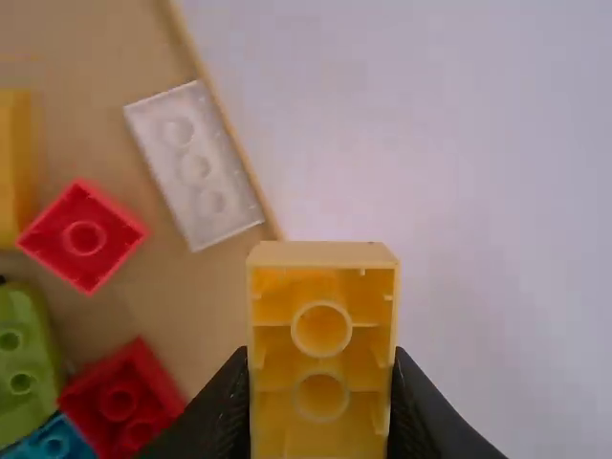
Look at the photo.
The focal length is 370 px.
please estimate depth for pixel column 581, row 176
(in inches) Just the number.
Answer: 8.9
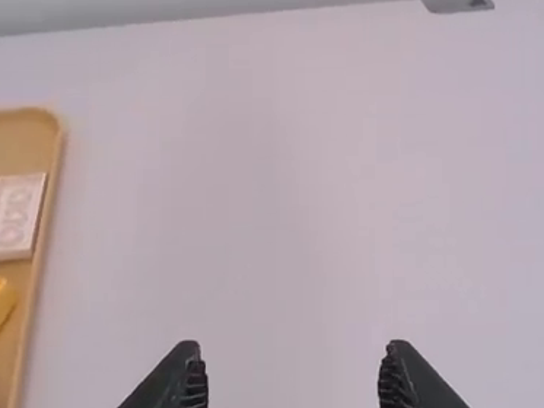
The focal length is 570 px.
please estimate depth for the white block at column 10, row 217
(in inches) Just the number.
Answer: 14.5
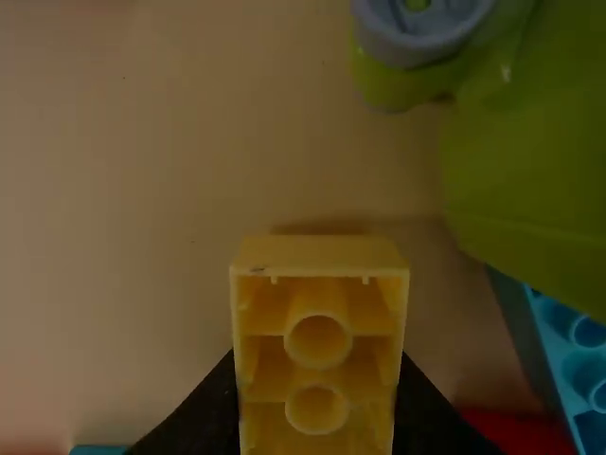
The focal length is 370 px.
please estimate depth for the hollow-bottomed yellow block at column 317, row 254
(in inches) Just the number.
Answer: 2.9
